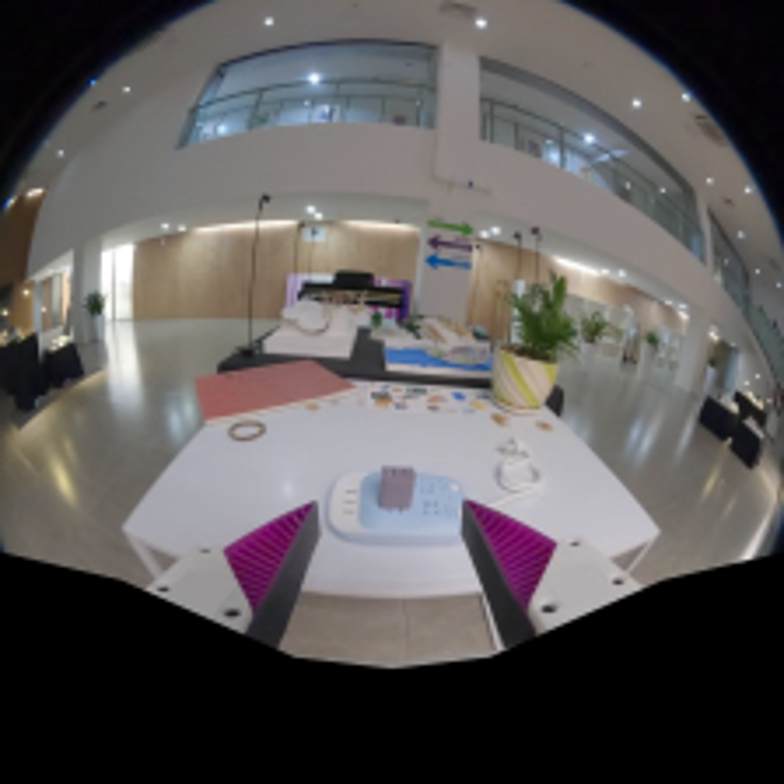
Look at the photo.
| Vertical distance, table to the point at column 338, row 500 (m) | 0.024 |
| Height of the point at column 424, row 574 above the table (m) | 0.000 |
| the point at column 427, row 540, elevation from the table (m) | 0.016 |
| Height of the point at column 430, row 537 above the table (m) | 0.022 |
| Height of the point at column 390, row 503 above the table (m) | 0.044 |
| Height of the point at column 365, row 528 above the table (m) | 0.025 |
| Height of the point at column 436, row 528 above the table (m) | 0.031 |
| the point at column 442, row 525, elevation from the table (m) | 0.032 |
